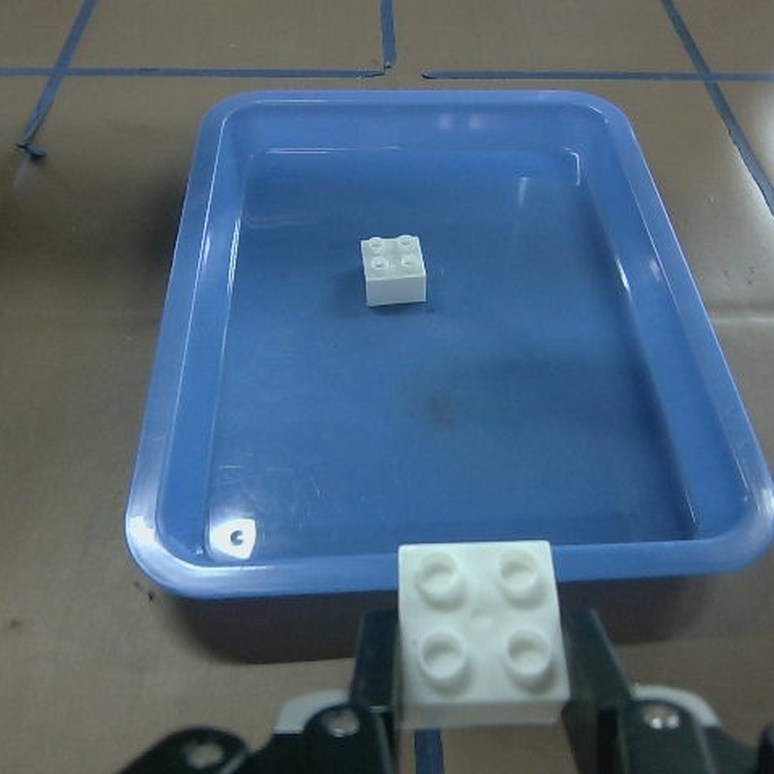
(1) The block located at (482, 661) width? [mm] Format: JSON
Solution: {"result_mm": 31}
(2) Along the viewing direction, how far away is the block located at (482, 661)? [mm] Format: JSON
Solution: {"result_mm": 142}
